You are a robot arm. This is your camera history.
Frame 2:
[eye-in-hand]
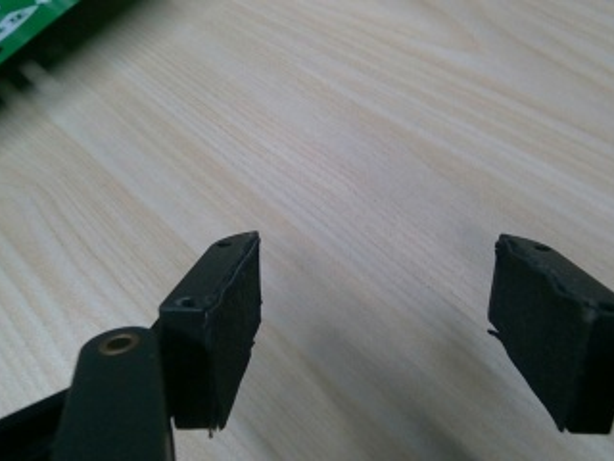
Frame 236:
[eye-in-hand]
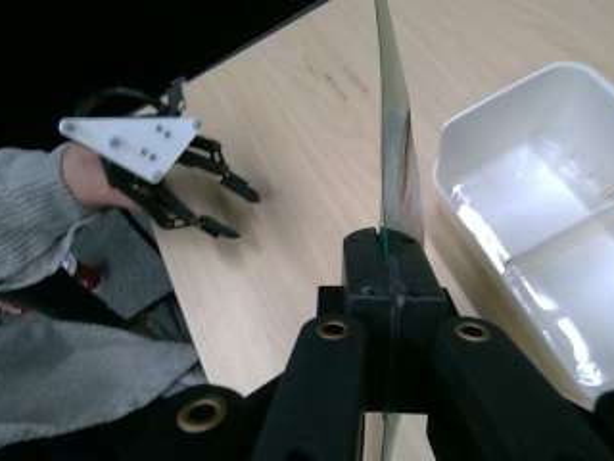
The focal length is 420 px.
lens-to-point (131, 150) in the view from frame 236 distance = 0.319 m
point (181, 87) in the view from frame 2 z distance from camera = 0.173 m
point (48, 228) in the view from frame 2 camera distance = 0.152 m
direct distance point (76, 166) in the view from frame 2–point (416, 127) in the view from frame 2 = 0.129 m
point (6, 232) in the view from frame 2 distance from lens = 0.154 m
